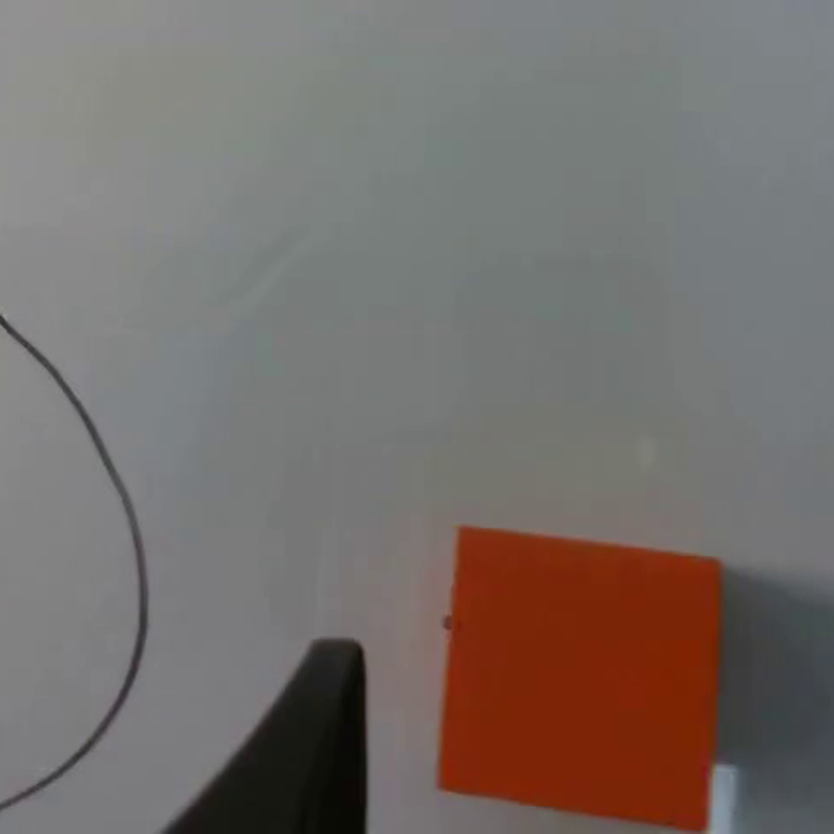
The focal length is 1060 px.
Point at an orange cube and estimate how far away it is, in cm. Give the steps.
Location: (581, 704)
Endpoints: (449, 666), (715, 692)
Span in the image = √((715 − 449)² + (692 − 666)²) = 267 px
True span ≈ 4.9 cm
Depth = focal length × true span ÷ span in the image = 1060 × 4.9 ÷ 267 = 19.5 cm
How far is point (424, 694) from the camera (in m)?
0.252
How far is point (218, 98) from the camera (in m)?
0.286
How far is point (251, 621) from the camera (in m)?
0.261
